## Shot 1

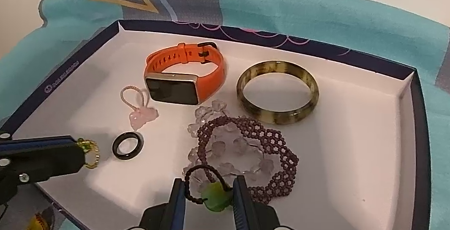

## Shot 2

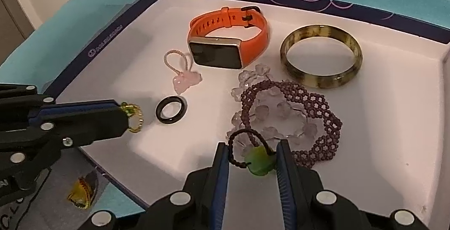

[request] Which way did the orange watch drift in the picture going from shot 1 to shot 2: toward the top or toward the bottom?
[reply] toward the top
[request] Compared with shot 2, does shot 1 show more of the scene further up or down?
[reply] up
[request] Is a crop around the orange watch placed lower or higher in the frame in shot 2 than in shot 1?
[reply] higher
